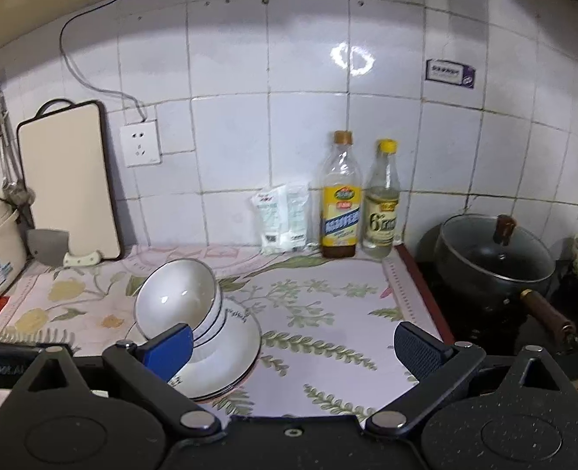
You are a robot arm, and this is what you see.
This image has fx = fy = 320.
1. Of the point at [227, 403] and the point at [252, 177], which is a longer way from the camera?
A. the point at [227, 403]
B. the point at [252, 177]
B. the point at [252, 177]
2. Of the point at [187, 166] and the point at [188, 389], which is a longer way from the camera?
A. the point at [188, 389]
B. the point at [187, 166]
B. the point at [187, 166]
3. Of the point at [113, 209] and the point at [408, 29], which is a longer way from the camera?
A. the point at [113, 209]
B. the point at [408, 29]
A. the point at [113, 209]
4. How far from the point at [113, 209] is the point at [252, 177]?
A. 112 cm
B. 60 cm
C. 32 cm
D. 210 cm
C. 32 cm
